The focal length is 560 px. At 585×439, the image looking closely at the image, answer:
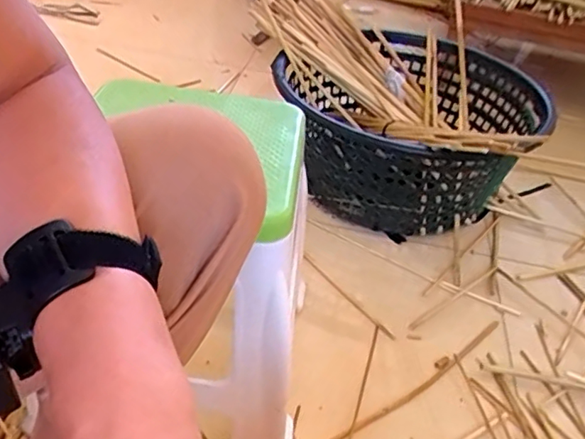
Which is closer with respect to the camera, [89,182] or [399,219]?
[89,182]

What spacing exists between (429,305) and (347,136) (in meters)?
0.302

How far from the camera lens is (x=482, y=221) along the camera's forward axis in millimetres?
1064

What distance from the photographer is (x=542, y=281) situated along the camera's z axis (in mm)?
960

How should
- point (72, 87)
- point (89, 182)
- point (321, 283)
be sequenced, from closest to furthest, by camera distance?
point (89, 182) < point (72, 87) < point (321, 283)

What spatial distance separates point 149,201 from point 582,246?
0.936 m

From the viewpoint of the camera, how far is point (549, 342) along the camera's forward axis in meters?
0.855

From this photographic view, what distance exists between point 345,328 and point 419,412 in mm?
333

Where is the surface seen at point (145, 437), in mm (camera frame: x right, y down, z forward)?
(-53, 78, 201)

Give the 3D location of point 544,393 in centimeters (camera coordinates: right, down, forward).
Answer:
(35.1, 24.1, 77.8)

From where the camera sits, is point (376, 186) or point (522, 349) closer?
point (522, 349)

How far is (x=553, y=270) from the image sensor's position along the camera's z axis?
98.9 centimetres

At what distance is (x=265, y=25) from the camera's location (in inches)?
45.07

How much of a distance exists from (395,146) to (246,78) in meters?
0.739

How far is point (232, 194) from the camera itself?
1.152 feet

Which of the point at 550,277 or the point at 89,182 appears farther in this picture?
the point at 550,277

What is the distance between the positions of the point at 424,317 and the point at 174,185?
2.047 ft

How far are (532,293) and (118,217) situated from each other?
822 millimetres

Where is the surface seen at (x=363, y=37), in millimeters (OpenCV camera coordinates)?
(152, -391, 1202)

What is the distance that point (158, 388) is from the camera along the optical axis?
21.5 cm

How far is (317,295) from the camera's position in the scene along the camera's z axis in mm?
1095

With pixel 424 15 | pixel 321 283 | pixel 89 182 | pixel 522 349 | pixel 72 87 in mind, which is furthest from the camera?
pixel 424 15

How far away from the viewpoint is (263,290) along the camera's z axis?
1.721 feet
